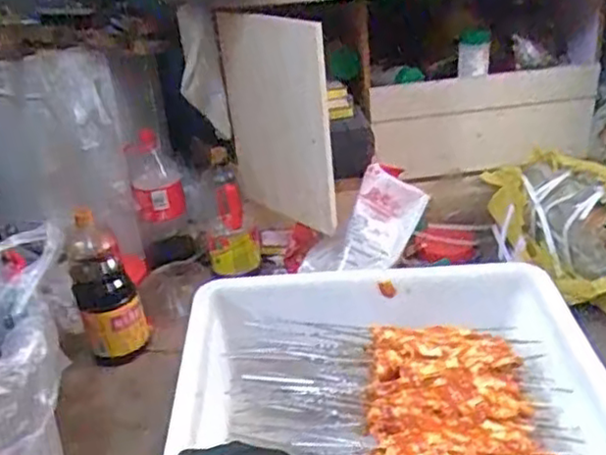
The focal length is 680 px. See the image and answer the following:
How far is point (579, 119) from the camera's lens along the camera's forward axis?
1.423 metres

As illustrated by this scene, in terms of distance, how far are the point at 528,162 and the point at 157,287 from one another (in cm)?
82.0

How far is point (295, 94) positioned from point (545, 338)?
77.7 cm

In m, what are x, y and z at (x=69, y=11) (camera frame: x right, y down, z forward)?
(-0.406, -0.375, 1.176)

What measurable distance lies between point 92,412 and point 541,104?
105.5 centimetres

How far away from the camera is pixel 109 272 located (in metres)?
1.132

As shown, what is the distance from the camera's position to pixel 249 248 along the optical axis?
4.555 feet

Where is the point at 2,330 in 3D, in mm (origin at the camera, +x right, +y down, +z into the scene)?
(-412, 142, 916)

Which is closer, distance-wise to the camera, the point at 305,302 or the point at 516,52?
the point at 305,302

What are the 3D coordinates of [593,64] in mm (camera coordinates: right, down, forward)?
(582, -326, 1380)

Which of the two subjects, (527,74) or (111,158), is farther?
(527,74)

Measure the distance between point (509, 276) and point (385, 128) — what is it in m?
0.748

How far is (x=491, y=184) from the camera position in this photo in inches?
57.42

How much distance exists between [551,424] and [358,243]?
69.7 centimetres

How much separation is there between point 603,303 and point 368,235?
1.398 feet

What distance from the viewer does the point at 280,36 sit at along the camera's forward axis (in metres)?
1.186

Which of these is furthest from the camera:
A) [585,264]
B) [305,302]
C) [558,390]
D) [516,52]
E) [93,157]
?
[516,52]

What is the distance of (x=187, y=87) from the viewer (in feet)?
4.018

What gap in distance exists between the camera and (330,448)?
2.027 ft

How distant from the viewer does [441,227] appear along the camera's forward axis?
4.737 ft

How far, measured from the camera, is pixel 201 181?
54.20 inches

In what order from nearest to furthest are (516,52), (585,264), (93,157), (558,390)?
1. (558,390)
2. (585,264)
3. (93,157)
4. (516,52)

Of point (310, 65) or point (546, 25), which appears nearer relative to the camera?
point (310, 65)
